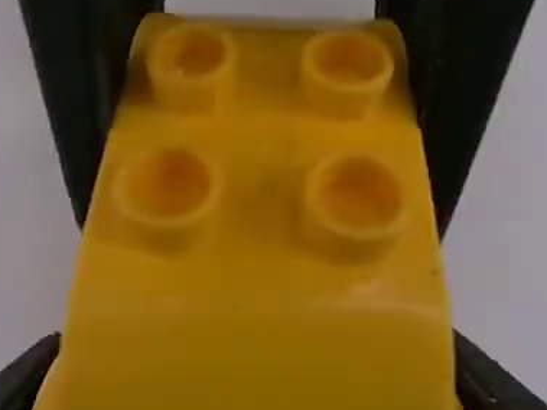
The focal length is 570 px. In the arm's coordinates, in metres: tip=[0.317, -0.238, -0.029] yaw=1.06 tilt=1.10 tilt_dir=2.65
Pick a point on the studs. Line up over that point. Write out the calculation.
Studs: at (351, 199)
Spot straight below the gripper: (247, 361)
Gap right in the picture ≈ 0.012 m
Gap up in the picture ≈ 0.001 m
Picture right, in the arm's axes = (cos(yaw), sin(yaw)) = (cos(1.06), sin(1.06)) = (0.489, 0.872)
Picture up, in the arm's axes = (-sin(yaw), cos(yaw)) = (-0.872, 0.489)
Move = gap right · picture right + gap up · picture up = 0.012 · (0.489, 0.872) + 0.001 · (-0.872, 0.489) = (0.005, 0.011) m
New position = tip + move = (0.317, -0.238) + (0.005, 0.011) = (0.322, -0.227) m
Length of the move = √(0.005² + 0.011²) = 0.012 m
Lined up before moving (within 0.02 m)? 0.012 < 0.02, so yes
